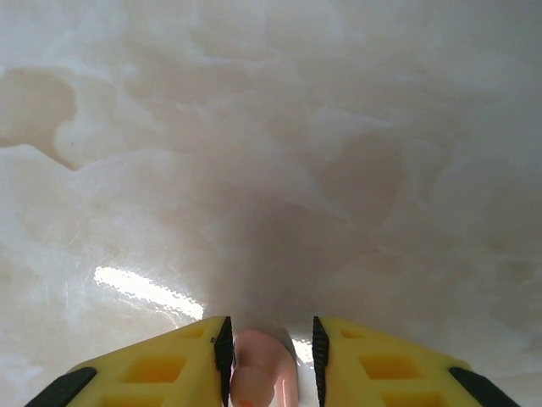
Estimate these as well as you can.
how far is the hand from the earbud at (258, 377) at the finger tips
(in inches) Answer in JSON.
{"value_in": 0.5}
